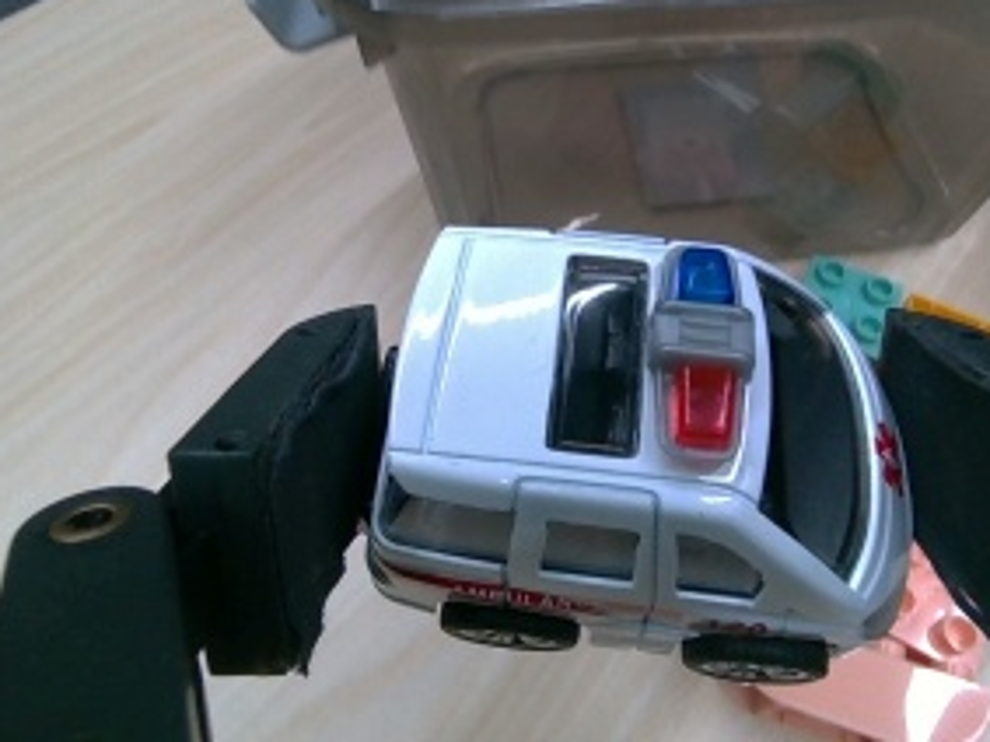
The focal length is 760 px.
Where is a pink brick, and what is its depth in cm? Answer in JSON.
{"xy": [893, 698], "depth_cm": 17.7}
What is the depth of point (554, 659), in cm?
21.1
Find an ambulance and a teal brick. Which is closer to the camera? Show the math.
Ambulance: pixel (638, 442), depth ≈ 7.8 cm
Teal brick: pixel (851, 288), depth ≈ 25.3 cm
Depths: 7.8 < 25.3
Closer: ambulance
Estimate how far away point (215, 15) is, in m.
0.363
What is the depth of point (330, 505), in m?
0.079
